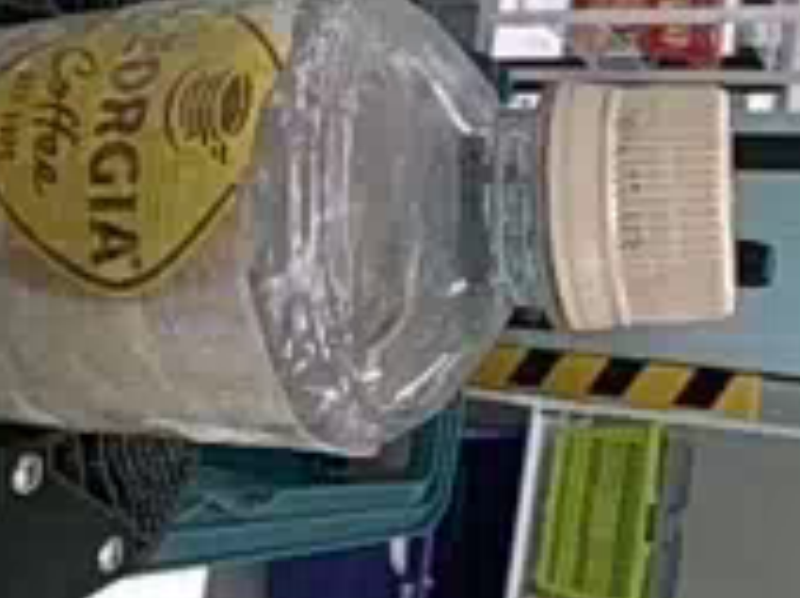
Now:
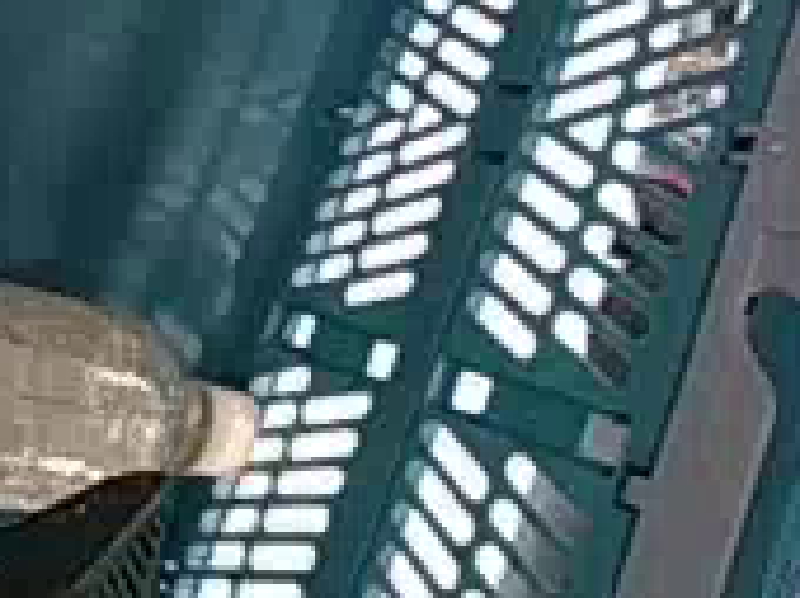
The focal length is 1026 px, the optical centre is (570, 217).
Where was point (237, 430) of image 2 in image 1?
hidden
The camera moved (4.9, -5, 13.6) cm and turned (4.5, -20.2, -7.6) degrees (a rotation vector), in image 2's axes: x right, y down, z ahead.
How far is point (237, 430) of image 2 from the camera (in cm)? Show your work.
Match in image 1: hidden, so can't triangulate
Depth by eye ≈ 35.4 cm
